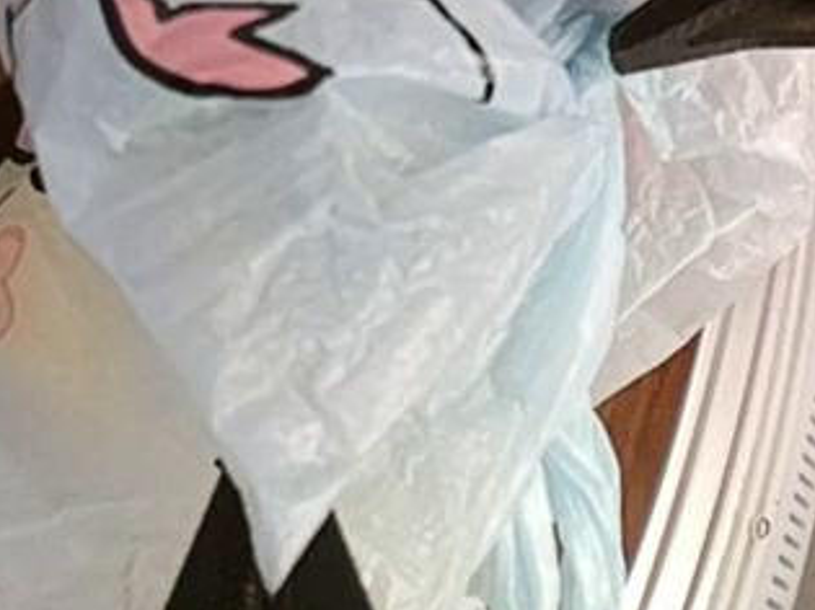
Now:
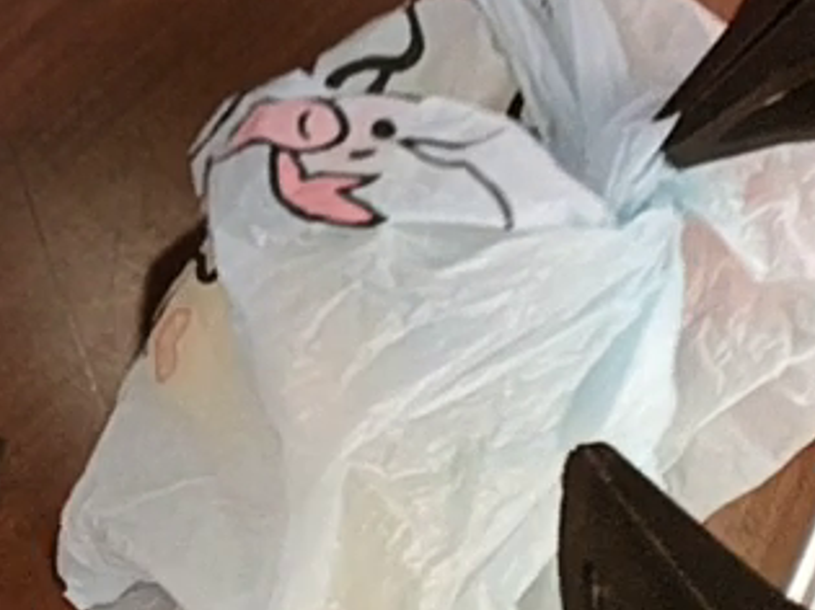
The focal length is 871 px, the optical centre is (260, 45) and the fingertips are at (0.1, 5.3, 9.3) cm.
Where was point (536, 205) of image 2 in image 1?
[510, 64]
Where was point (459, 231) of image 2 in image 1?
[436, 103]
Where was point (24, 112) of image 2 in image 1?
out of view
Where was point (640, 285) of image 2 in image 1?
[595, 187]
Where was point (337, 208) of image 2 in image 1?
[238, 66]
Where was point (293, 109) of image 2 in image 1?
out of view
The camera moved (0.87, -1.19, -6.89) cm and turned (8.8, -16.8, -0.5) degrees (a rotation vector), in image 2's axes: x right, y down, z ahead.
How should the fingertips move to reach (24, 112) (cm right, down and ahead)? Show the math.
In image 1: out of view, so can't triangulate
Depth ≈ 33.3 cm
Right of the camera ≈ -9.2 cm
Down from the camera ≈ 2.6 cm
Offset = (right, down, depth) − fingertips = (-9.2, 2.6, 33.3) − (0.1, 5.3, 9.3) = (-9.3, -2.7, 24.0) cm
Between the fingers? no
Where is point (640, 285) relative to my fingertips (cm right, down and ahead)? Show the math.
In image 1: (595, 187)
Lens distortion: large, but it has little effect on this depth
Without the rotation = (595, 187) rotated by (-8.8, 16.8, 0.5) degrees = (959, 376)
Parallax in x = 959 − 640 = 319 px
Pixels from centre = 959 − 260 = 699 px
Depth = (focal length × move right − pixels from centre × move ahead) / parallax = (871 × 0.87 − 699 × (-6.89)) / 319 = (757.77 − (-4816.11)) / 319 = 5573.88 / 319 = 17.5 cm
Right of the camera ≈ 8.4 cm
Down from the camera ≈ 5.3 cm
Offset = (right, down, depth) − fingertips = (8.4, 5.3, 17.5) − (0.1, 5.3, 9.3) = (8.3, 0.0, 8.2) cm
Between the fingers? no
